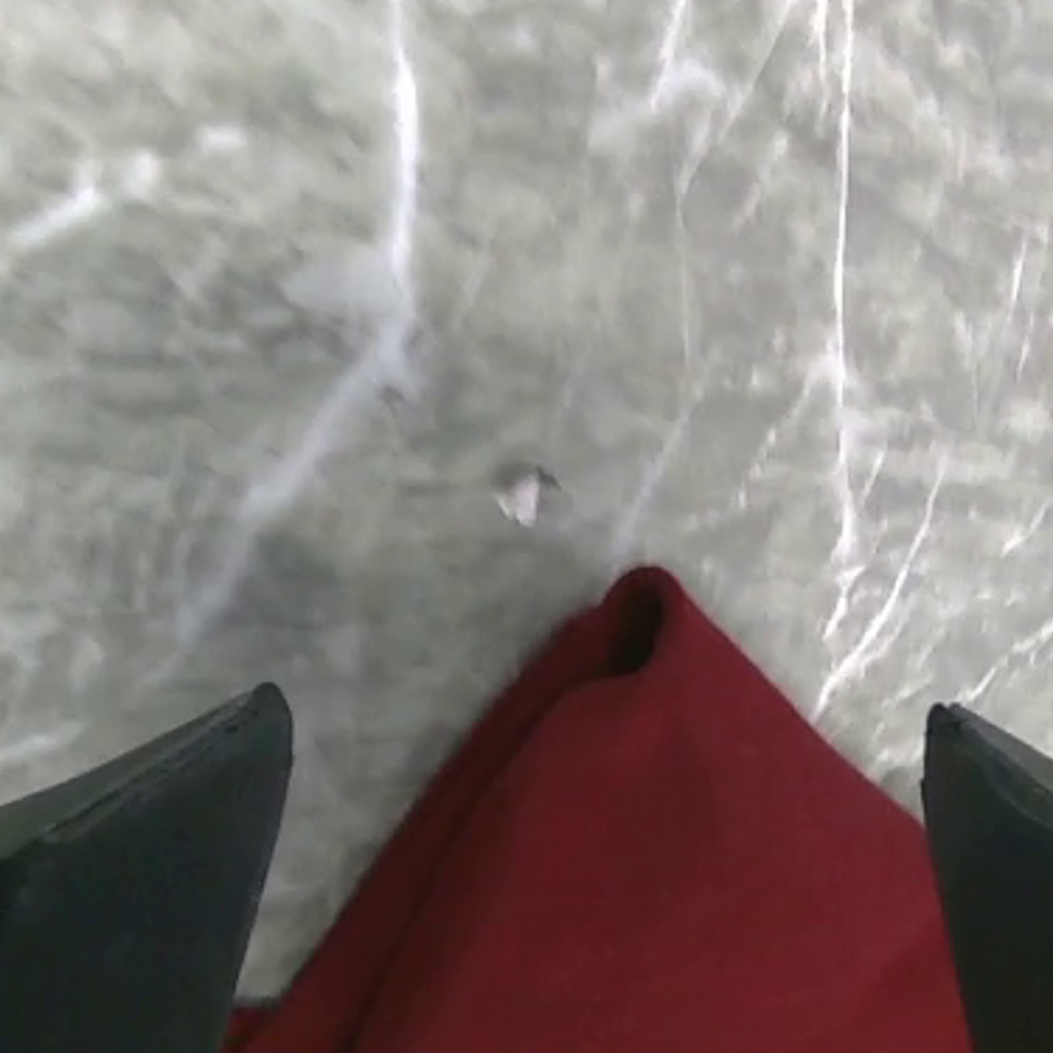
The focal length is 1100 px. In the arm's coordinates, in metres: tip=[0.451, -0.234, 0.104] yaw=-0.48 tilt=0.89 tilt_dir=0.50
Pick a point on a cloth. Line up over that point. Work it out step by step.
Cloth: at (630, 1009)
Where the gripper would land: (376, 616)
Gap right in the image ≈ 0.053 m
Gap up in the image ≈ -0.095 m
Image right, in the arm's axes = (cos(yaw), sin(yaw)) = (cos(-0.48), sin(-0.48)) = (0.887, -0.462)
Image up, in the arm's axes = (-sin(yaw), cos(yaw)) = (0.462, 0.887)
Move = gap right × image right + gap up × image up = 0.053 × (0.887, -0.462) + (-0.095) × (0.462, 0.887) = (0.003, -0.109) m
New position = tip + move = (0.451, -0.234) + (0.003, -0.109) = (0.454, -0.343) m
Distance to move = √(0.003² + (-0.109)²) = 0.109 m
Lined up before moving (within 0.02 m)? 0.109 ≥ 0.02, so no
